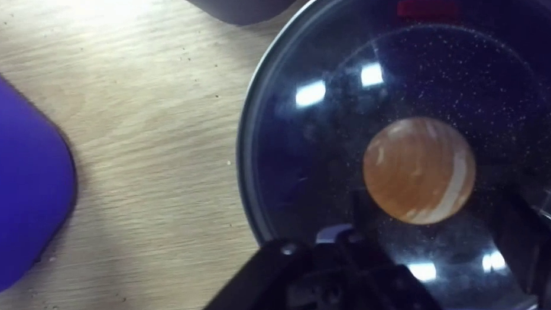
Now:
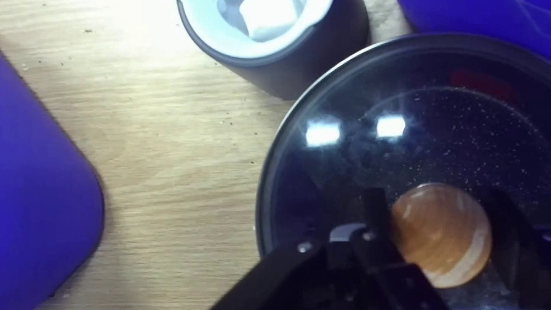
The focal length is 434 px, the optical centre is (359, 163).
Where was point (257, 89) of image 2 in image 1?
[210, 18]
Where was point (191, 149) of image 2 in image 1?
[152, 92]
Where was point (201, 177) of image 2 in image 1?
[167, 119]
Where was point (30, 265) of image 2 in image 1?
[2, 223]
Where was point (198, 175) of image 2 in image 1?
[164, 117]
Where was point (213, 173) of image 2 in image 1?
[178, 113]
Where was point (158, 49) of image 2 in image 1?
out of view
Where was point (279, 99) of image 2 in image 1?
[234, 26]
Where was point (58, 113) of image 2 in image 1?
[10, 75]
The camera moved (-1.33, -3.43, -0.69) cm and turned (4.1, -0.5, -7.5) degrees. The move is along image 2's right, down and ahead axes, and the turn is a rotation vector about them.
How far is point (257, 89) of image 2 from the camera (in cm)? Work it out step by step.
In image 1: (210, 18)
Lens distortion: small
With the camera's turn undone = (210, 18) rotated by (-4.1, 0.5, 7.5) degrees = (235, 35)
Parallax in y = 35 − 89 = -54 px
Pixels from centre = 35 − 163 = -128 px
Depth = (focal length × move down − pixels from centre × move ahead) / parallax = (434 × (-3.43) − (-128) × (-0.69)) / (-54) = (-1488.62 − 88.32) / (-54) = -1576.94 / (-54) = 29.2 cm
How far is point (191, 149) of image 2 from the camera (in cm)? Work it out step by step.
In image 1: (152, 92)
Lens distortion: small
With the camera's turn undone = (152, 92) rotated by (-4.1, 0.5, 7.5) degrees = (168, 98)
Parallax in y = 98 − 149 = -51 px
Pixels from centre = 98 − 163 = -65 px
Depth = (focal length × move down − pixels from centre × move ahead) / parallax = (434 × (-3.43) − (-65) × (-0.69)) / (-51) = (-1488.62 − 44.85) / (-51) = -1533.47 / (-51) = 30.1 cm
